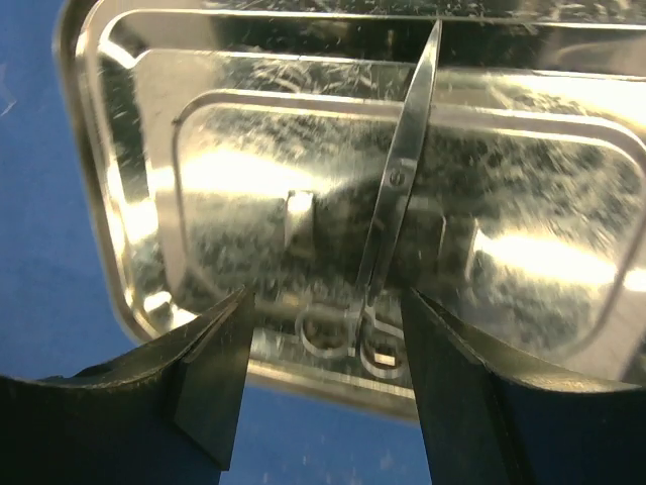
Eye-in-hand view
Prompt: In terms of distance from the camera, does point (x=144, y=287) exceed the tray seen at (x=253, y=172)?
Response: yes

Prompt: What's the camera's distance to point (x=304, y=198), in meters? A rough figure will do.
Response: About 0.15 m from the camera.

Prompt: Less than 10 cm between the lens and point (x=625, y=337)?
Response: no

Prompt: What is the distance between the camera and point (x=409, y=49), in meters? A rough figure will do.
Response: Somewhere near 0.12 m.

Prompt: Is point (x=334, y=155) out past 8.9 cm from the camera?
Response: yes

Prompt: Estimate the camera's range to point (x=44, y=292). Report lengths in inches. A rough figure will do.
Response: Roughly 9 in.

